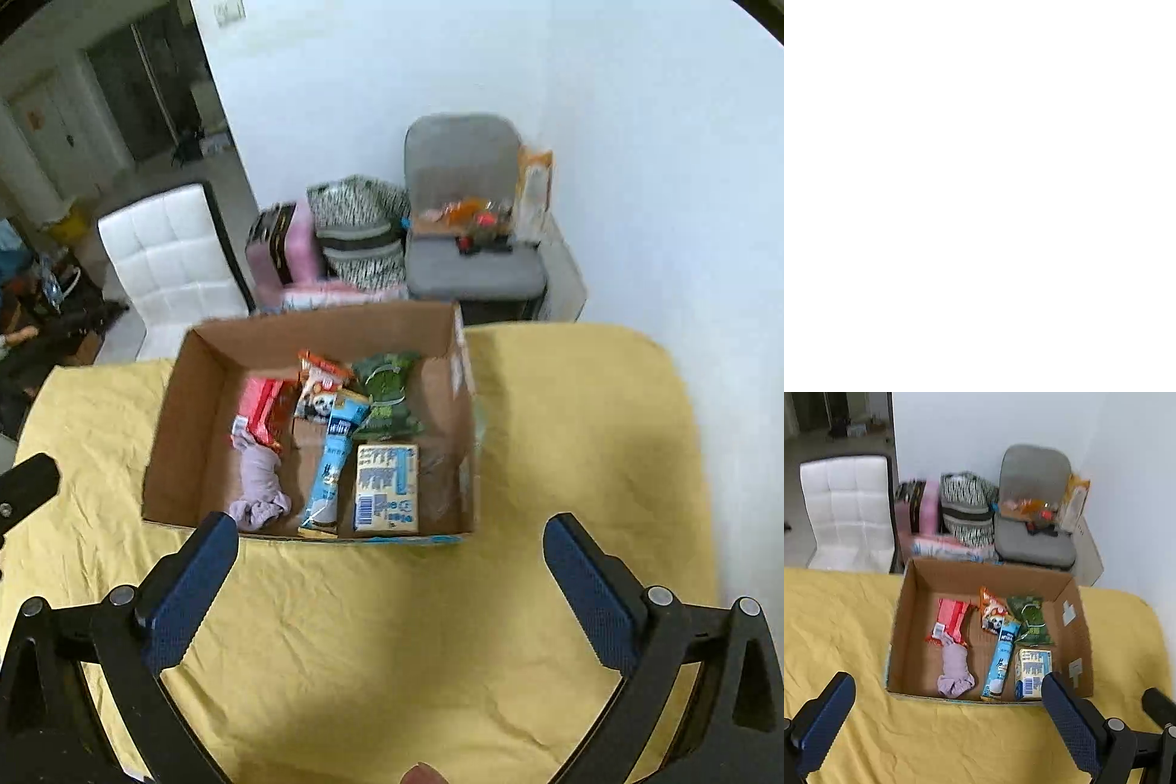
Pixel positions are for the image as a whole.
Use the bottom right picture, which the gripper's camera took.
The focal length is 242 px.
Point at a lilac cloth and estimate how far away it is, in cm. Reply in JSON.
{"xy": [955, 669], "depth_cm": 39.2}
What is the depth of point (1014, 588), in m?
0.479
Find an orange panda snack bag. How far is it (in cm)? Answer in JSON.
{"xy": [995, 610], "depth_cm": 44.5}
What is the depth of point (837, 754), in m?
0.337
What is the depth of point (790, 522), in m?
1.698
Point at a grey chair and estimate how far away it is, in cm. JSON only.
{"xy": [1035, 476], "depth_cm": 100.3}
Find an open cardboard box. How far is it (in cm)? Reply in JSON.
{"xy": [1073, 636], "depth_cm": 41.2}
